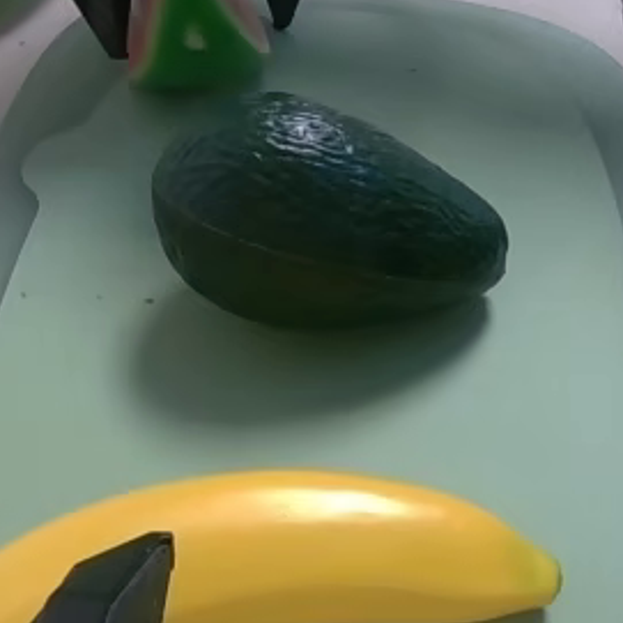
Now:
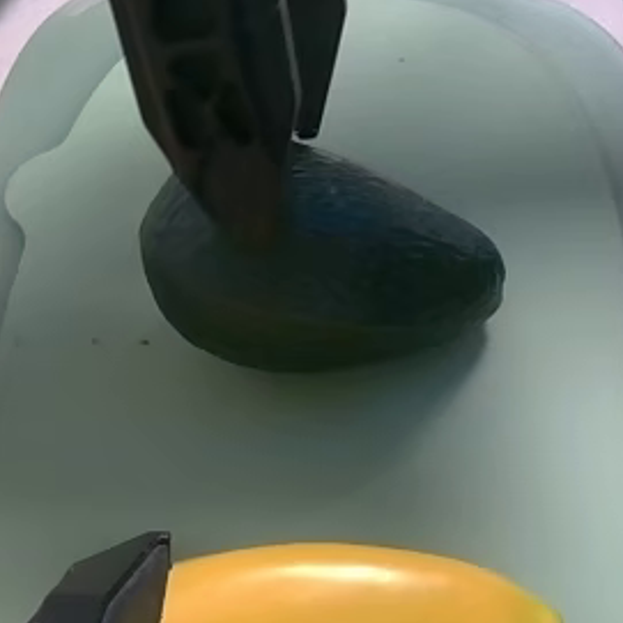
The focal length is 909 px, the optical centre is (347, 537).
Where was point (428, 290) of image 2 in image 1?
[436, 248]
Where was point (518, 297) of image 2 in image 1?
[521, 281]
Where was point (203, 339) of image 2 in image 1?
[211, 284]
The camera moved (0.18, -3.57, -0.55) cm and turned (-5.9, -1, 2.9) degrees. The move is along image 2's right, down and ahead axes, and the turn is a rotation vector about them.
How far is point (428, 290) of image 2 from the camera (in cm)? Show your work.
Match in image 1: (436, 248)
Lens distortion: small
With the camera's turn undone = (436, 248) rotated by (5.9, 1, -2.9) degrees = (438, 136)
Shift in y = 136 - 290 = -154 px
Pixels from centre = 136 - 537 = -401 px
Depth = (focal length × move down - pixels from centre × move ahead) / shift = (909 × (-3.57) - (-401) × (-0.55)) / (-154) = (-3245.13 - 220.55) / (-154) = -3465.68 / (-154) = 22.5 cm
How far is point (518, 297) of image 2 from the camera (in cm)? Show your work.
Match in image 1: (521, 281)
Lens distortion: small
With the camera's turn undone = (521, 281) rotated by (5.9, 1, -2.9) degrees = (528, 166)
Shift in y = 166 - 297 = -131 px
Pixels from centre = 166 - 537 = -371 px
Depth = (focal length × move down - pixels from centre × move ahead) / shift = (909 × (-3.57) - (-371) × (-0.55)) / (-131) = (-3245.13 - 204.05) / (-131) = -3449.18 / (-131) = 26.3 cm
